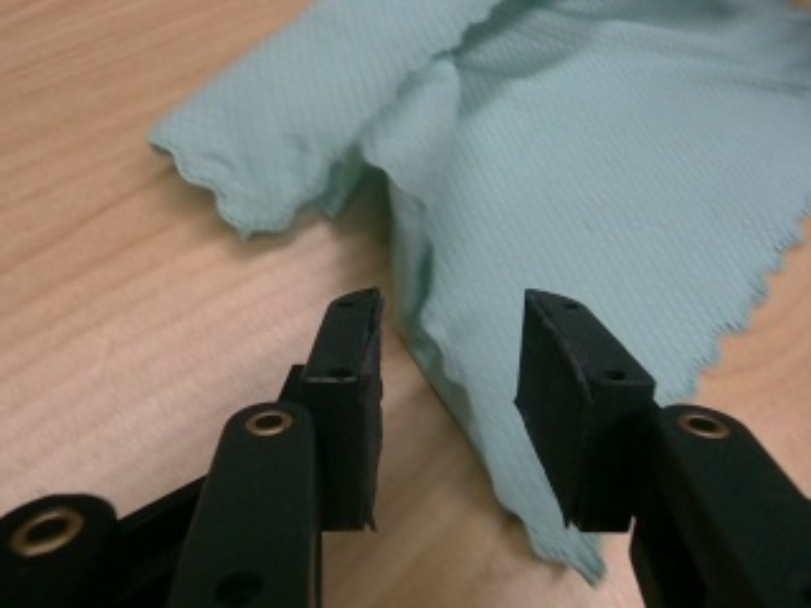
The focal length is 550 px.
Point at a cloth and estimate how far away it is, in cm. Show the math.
Location: (622, 191)
Opposite edges: (276, 36), (743, 322)
Apparent size = √((743 - 276)² + (322 - 36)²) = 548 px
Actual size ≈ 16.1 cm
Distance = focal length · actual size / apparent size = 550 · 16.1 / 548 = 16.2 cm
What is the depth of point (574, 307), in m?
0.093
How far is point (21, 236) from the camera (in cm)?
13.5
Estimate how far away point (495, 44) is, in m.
0.188
